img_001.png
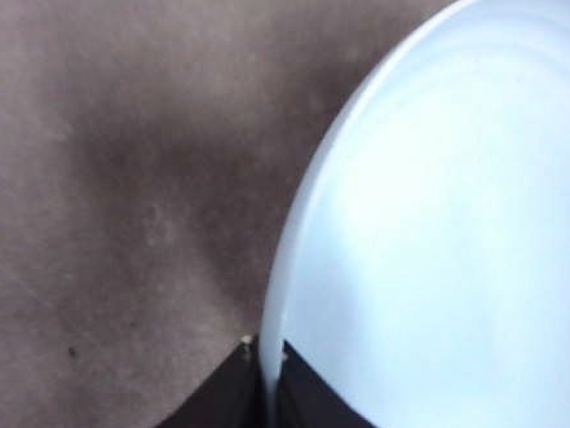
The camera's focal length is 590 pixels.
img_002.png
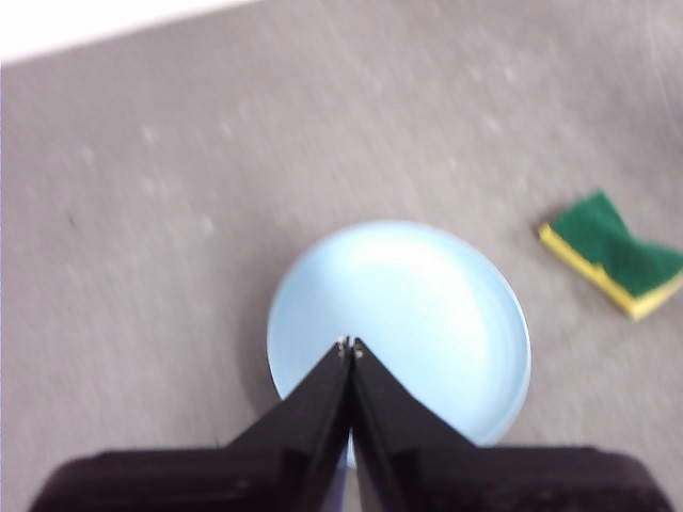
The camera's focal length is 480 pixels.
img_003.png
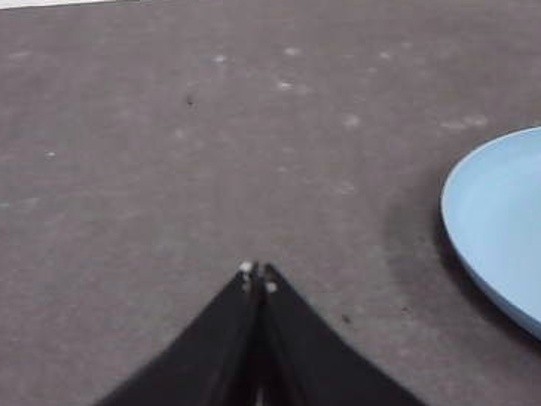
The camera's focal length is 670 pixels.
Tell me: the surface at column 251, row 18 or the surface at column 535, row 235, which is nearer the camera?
The surface at column 535, row 235
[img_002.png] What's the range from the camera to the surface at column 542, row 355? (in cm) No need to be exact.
39cm
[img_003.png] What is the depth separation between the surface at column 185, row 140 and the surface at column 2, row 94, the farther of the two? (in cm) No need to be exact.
8cm
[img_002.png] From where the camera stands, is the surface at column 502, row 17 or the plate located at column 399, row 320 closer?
The plate located at column 399, row 320
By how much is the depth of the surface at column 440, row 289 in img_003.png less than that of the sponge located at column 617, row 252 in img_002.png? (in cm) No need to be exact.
8cm
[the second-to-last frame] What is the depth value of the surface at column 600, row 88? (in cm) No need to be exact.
57cm
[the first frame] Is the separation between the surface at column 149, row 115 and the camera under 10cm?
Nope
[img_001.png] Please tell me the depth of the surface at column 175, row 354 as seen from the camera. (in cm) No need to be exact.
27cm
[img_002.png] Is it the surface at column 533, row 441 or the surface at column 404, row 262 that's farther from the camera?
The surface at column 404, row 262
